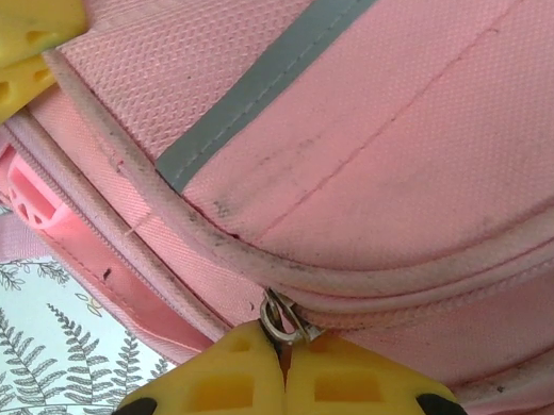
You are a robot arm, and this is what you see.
Q: What is the distance between the camera and pixel (26, 229) in cm? Just the number.
A: 23
Q: Need the farther of pixel (26, 243) and pixel (378, 368) from the camera.
A: pixel (26, 243)
Q: How much further from the camera does pixel (26, 259) appear to be than pixel (255, 376) in cm? Just the number.
A: 16
Q: Distance of pixel (48, 318) from camera < 40 cm? Reply YES or NO.
A: YES
